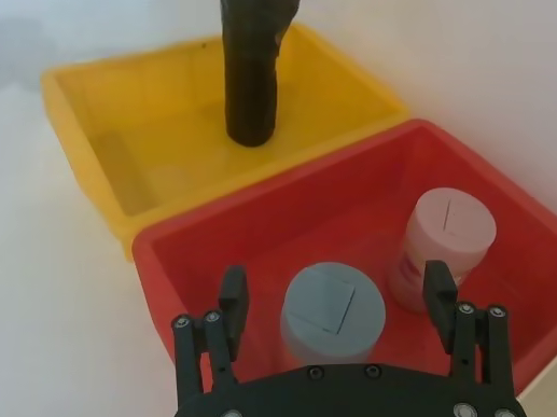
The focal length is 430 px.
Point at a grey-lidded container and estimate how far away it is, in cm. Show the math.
Location: (333, 309)
Edge pixels: (281, 317), (384, 309)
Span in the image = √((384 − 281)² + (317 − 309)²) = 103 px
Physical span ≈ 5.0 cm
Depth = focal length × physical span ÷ span in the image = 430 × 5.0 ÷ 103 = 20.9 cm
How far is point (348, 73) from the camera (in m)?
0.403
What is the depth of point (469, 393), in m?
0.106
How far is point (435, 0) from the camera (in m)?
0.340
